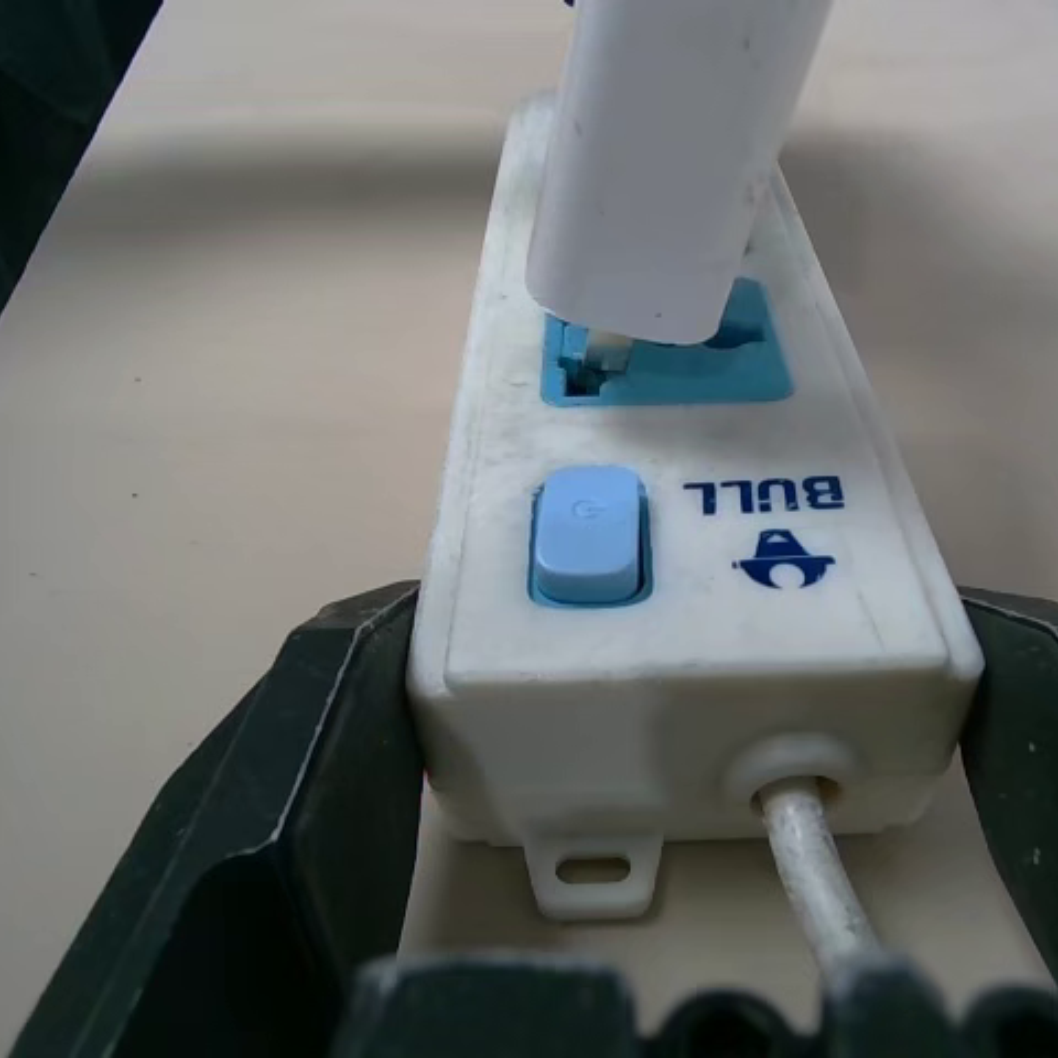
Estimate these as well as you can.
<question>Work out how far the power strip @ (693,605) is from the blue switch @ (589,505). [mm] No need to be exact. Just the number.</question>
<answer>15</answer>
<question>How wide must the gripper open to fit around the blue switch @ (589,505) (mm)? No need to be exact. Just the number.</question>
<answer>10</answer>
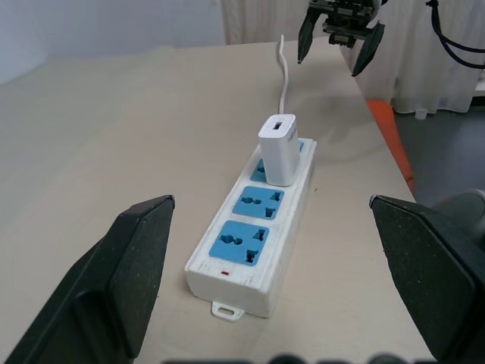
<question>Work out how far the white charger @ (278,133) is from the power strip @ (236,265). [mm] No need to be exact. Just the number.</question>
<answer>102</answer>
